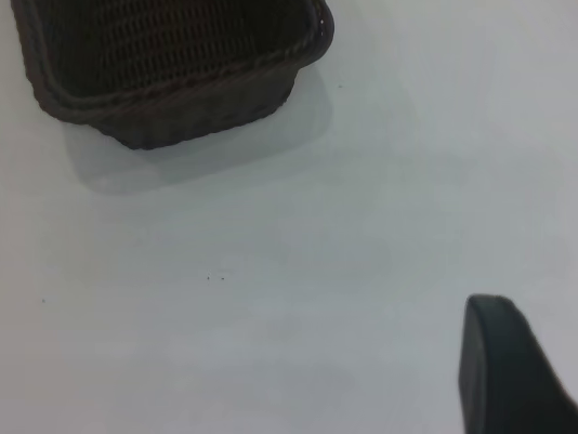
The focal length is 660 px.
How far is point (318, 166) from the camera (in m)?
0.509
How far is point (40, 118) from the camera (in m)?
0.518
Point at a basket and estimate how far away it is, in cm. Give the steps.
Pixel: (183, 109)
Edges: (17, 31), (333, 31)
Apparent size = 333 - 17 = 316 px
Physical size ≈ 20.3 cm
Depth = focal length · physical size / apparent size = 660 · 20.3 / 316 = 42.4 cm
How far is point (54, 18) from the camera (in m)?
0.469
